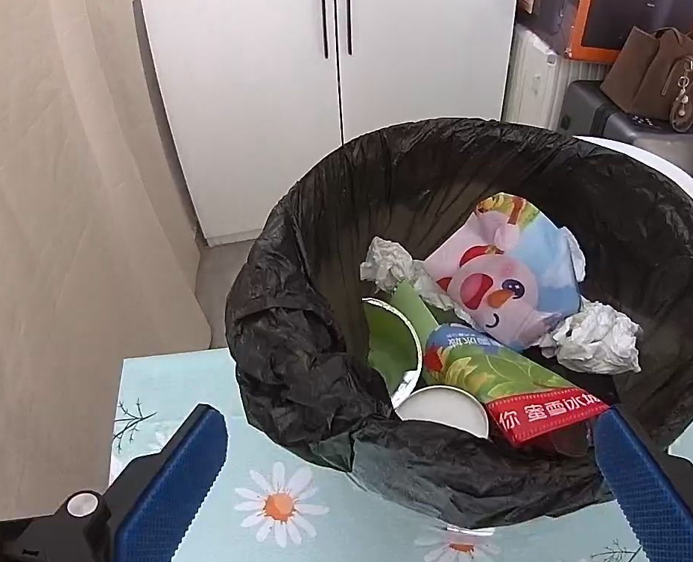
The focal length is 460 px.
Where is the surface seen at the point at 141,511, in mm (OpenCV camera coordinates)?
(-39, 42, 72)

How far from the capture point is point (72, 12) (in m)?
0.585

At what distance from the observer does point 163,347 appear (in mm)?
972

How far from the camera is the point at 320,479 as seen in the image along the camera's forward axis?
31.5cm

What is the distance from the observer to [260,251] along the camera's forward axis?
0.674 ft

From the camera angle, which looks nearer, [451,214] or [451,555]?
[451,555]

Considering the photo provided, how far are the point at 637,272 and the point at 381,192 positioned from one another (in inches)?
7.25

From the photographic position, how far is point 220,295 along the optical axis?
4.614 feet

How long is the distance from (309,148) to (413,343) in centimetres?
114.7

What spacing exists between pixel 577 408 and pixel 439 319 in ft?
0.399

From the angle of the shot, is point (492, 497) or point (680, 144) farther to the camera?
point (680, 144)

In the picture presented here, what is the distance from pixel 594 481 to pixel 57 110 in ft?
2.621

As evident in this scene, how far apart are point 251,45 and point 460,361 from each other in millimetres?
1088

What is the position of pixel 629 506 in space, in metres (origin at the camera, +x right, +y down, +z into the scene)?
(0.061, 0.051, 0.079)

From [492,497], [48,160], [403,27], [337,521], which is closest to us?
[492,497]

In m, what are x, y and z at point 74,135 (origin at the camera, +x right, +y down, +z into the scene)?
(-0.469, -0.241, 0.654)

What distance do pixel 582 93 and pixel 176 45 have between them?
1041 millimetres

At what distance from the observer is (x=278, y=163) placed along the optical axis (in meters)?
1.351

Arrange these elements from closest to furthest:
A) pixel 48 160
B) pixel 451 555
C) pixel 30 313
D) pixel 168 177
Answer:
pixel 451 555 < pixel 30 313 < pixel 48 160 < pixel 168 177

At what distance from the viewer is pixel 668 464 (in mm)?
72

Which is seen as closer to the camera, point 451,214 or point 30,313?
point 451,214

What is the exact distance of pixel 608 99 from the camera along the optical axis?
0.901 metres

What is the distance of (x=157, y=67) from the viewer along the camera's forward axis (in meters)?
1.062
